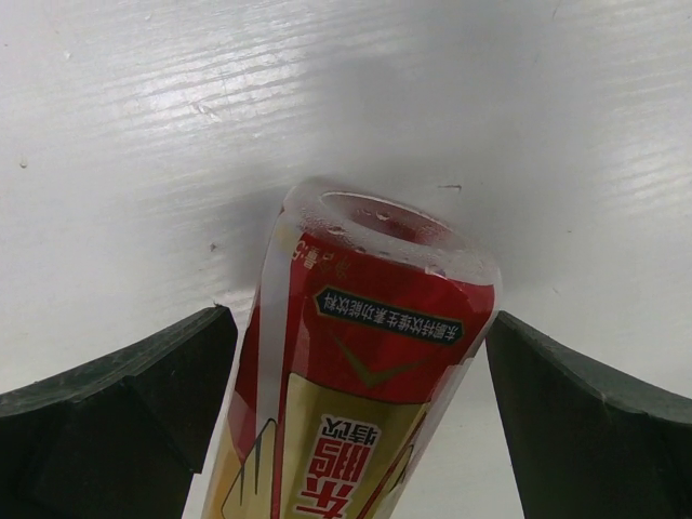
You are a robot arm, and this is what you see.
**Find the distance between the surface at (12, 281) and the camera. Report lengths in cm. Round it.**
approx. 18 centimetres

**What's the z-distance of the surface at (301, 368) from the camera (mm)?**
approx. 118 millimetres

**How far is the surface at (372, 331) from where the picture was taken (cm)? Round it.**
approx. 11 centimetres

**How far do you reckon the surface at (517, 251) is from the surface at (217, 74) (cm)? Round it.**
approx. 13 centimetres

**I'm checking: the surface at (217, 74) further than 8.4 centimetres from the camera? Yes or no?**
yes

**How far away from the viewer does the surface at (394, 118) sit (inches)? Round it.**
approx. 6 inches

